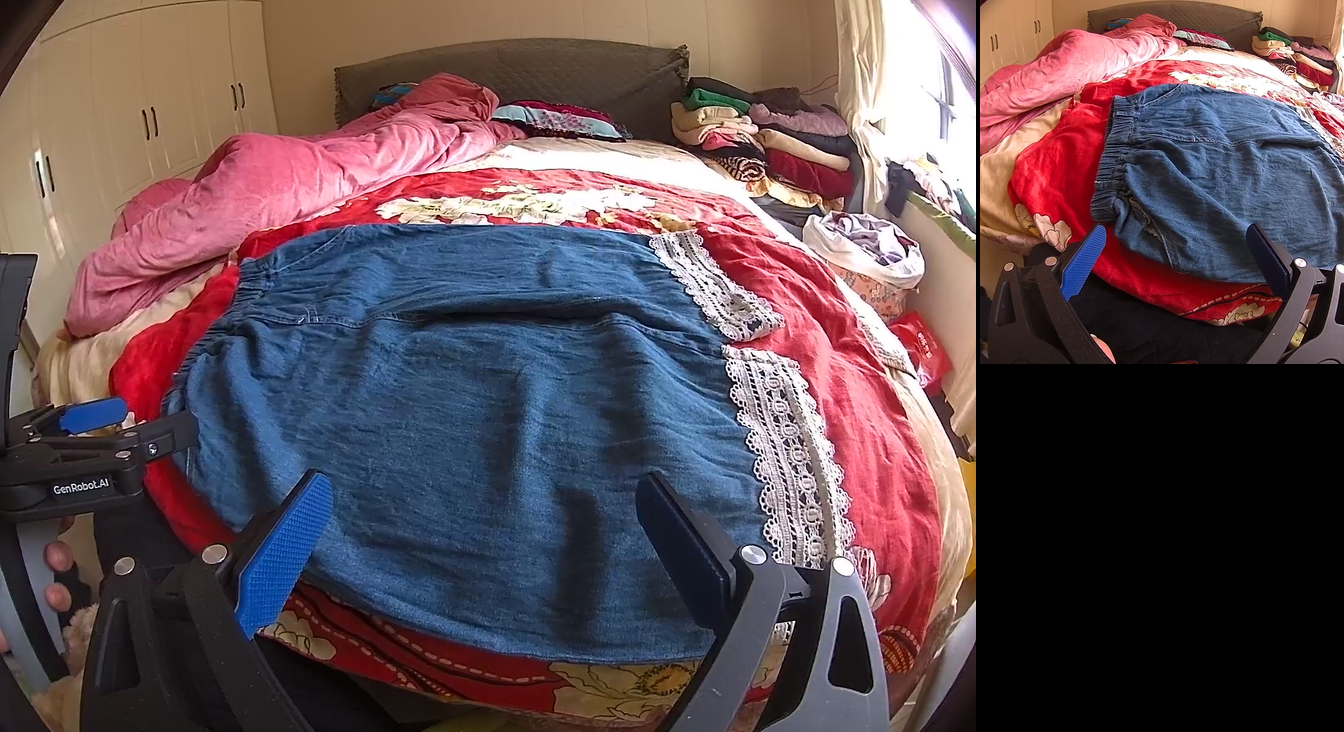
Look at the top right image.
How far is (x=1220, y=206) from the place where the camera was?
161 millimetres

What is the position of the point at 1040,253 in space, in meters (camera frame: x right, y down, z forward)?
(-0.160, 0.094, 0.172)

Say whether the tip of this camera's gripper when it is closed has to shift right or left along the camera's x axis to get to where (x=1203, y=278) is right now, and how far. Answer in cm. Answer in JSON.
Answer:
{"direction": "right", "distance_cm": 3.0}

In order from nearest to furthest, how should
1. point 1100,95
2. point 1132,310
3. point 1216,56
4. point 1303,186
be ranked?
1. point 1132,310
2. point 1303,186
3. point 1100,95
4. point 1216,56

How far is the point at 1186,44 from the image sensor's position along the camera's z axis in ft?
4.094

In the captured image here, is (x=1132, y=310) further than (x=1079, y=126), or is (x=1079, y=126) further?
(x=1079, y=126)

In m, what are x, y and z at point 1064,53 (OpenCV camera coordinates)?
(-0.262, -0.329, 0.303)

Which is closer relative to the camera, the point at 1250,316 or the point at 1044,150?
the point at 1250,316

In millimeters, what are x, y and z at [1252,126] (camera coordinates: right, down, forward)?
(146, -91, 245)

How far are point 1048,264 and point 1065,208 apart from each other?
5.68 inches

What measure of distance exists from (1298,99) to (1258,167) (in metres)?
0.430

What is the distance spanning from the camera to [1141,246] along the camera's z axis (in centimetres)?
15.2

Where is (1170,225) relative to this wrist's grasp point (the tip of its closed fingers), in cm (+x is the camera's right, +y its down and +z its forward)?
(-0.2, 0.7, 2.1)

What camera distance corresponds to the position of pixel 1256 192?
18.3cm

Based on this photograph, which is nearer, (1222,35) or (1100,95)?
(1100,95)

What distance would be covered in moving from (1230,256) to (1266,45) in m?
1.940

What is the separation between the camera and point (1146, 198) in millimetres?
166

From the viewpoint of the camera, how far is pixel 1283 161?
7.97 inches

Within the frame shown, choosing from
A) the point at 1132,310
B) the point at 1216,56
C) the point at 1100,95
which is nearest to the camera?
the point at 1132,310

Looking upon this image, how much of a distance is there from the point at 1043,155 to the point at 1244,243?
1.009ft

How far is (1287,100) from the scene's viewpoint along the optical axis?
37.7 cm

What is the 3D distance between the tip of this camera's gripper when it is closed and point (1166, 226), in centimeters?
2.4

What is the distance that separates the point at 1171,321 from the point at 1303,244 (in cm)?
17.5

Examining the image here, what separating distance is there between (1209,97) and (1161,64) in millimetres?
435

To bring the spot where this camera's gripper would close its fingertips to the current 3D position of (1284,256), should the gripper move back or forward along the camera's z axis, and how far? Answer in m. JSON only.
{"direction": "back", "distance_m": 0.065}

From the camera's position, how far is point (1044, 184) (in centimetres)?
20.8

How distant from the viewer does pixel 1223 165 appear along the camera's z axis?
203 mm
